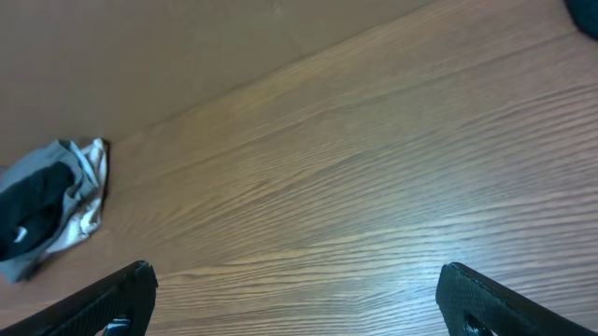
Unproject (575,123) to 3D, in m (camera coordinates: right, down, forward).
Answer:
(0.314, -0.048, 0.338)

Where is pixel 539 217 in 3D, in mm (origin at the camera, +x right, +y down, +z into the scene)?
(254, 53, 313)

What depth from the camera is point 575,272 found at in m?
0.281

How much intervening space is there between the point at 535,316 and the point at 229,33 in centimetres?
57.3

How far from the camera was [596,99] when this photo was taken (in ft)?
1.116

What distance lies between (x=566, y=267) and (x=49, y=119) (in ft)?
3.049

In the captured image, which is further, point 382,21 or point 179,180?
point 179,180

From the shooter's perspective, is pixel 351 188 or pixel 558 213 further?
pixel 351 188

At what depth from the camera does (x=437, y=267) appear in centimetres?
33.2

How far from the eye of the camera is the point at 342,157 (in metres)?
0.454

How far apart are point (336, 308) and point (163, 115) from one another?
0.574m

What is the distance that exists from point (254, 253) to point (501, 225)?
1.026ft

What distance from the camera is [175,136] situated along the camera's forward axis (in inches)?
26.36

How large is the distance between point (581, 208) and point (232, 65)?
56.4cm

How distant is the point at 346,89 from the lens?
515 millimetres

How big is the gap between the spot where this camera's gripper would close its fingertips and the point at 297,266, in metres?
0.325

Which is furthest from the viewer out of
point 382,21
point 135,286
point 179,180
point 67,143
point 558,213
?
point 67,143

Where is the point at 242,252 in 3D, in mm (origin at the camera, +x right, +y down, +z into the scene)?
(-80, 129, 453)

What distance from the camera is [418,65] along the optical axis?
471mm

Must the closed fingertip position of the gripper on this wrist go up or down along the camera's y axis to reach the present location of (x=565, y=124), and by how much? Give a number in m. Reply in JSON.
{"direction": "up", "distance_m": 0.083}

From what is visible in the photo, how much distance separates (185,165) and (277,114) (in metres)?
0.216

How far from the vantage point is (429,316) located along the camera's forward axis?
31.5 centimetres

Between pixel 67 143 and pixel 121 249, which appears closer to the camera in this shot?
pixel 121 249

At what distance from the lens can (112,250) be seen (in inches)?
23.01

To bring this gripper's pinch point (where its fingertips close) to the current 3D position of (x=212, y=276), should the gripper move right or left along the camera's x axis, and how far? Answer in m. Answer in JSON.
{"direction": "left", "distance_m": 0.126}

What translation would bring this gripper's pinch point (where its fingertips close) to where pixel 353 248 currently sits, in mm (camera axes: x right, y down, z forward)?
(73, 69, 289)

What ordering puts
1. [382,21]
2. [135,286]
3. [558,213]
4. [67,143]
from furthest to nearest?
[67,143] > [382,21] > [558,213] > [135,286]
